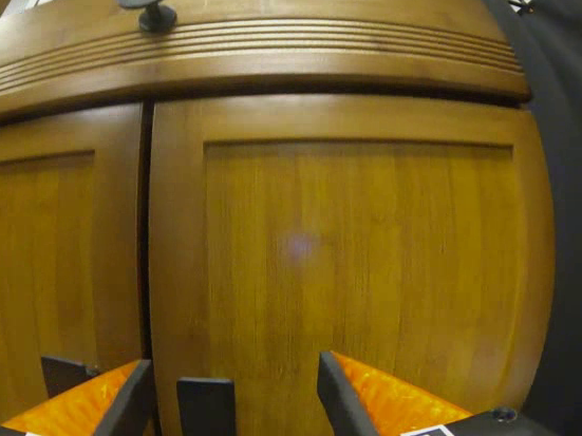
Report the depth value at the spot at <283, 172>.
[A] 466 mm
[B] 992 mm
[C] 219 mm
C
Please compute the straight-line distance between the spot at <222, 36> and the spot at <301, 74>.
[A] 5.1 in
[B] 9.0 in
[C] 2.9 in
C
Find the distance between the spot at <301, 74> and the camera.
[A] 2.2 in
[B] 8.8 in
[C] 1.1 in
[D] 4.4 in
B
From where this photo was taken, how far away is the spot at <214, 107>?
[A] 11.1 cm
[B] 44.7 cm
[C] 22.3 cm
C
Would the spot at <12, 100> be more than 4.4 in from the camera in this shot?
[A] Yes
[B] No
A
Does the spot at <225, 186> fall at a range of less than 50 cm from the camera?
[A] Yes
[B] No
A
